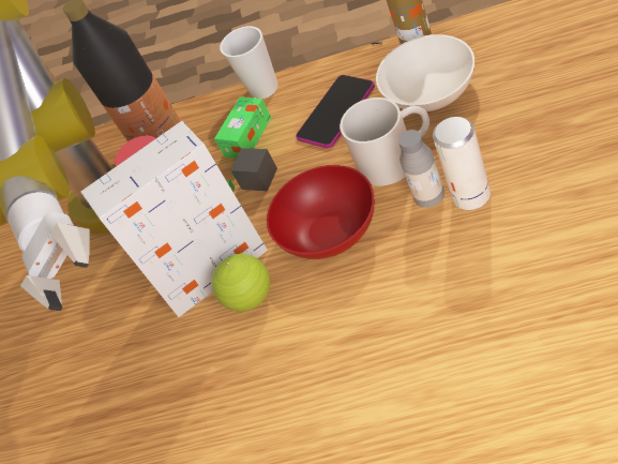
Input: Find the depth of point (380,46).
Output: About 1.45 metres from the camera.
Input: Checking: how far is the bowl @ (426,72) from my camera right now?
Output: It's roughly 1.37 metres from the lens.
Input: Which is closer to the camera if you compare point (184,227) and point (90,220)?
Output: Closer: point (184,227)
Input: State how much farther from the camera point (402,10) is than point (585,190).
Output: Approximately 0.19 metres.
